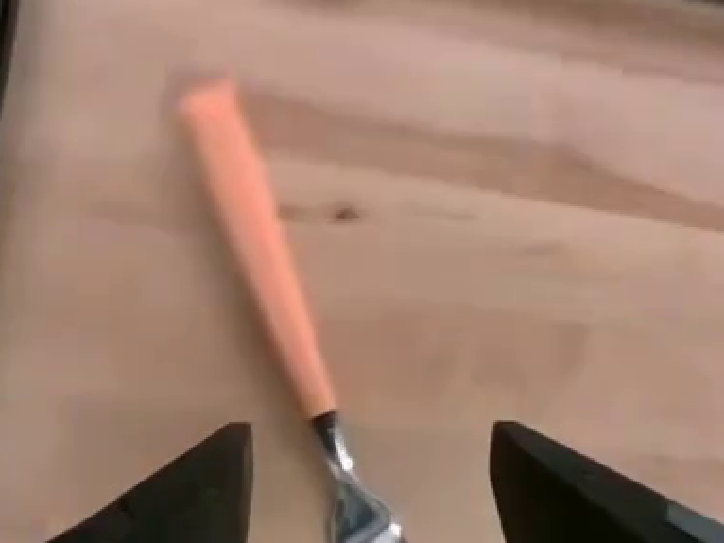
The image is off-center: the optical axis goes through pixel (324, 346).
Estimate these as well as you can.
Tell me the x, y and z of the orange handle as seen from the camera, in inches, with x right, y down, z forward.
-1.1, -2.2, 8.1

